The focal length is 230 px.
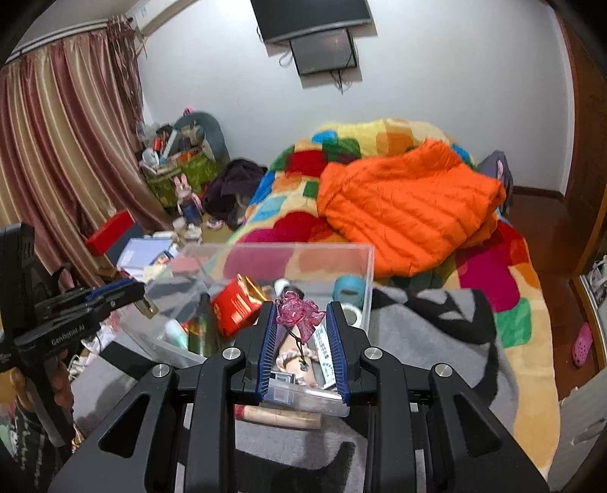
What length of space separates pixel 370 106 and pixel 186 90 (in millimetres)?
1494

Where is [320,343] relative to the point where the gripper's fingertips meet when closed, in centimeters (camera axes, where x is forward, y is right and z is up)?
(8.6, 2.0, -5.2)

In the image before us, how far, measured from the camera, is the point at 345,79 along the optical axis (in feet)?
4.07

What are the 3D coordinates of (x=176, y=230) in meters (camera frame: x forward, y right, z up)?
(1.051, -0.604, 0.106)

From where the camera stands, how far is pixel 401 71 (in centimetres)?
108.2

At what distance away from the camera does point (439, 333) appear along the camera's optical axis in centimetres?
19.6

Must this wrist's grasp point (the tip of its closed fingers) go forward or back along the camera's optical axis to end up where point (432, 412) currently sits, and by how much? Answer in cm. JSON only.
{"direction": "back", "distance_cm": 7.7}

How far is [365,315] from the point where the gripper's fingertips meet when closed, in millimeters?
65

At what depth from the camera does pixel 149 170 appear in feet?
5.27

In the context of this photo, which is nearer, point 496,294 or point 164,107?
point 496,294

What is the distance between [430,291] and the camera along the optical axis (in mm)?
259

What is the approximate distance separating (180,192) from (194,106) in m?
1.04

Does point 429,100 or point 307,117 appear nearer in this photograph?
point 429,100

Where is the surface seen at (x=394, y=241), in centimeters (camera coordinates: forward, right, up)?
(43.1, 18.7, 1.9)

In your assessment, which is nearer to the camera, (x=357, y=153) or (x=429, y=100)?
(x=357, y=153)

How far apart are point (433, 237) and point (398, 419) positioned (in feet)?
1.35

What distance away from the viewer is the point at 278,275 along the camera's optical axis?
0.30 m

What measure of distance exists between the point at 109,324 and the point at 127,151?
5.330ft

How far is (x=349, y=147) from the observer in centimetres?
78.0

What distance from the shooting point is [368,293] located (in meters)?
0.19

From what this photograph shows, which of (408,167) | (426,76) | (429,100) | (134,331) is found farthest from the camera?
(429,100)

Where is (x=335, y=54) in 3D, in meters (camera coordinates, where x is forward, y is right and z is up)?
(1.076, 0.230, 1.250)

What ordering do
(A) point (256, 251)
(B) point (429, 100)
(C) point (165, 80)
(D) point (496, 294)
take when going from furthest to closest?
(C) point (165, 80), (B) point (429, 100), (D) point (496, 294), (A) point (256, 251)

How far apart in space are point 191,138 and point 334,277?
6.124ft

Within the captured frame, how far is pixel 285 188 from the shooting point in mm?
761

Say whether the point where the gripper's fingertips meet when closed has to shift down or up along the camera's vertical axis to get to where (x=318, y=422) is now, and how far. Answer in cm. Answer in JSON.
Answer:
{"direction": "down", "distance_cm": 10.5}

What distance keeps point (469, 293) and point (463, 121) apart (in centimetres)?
162.8
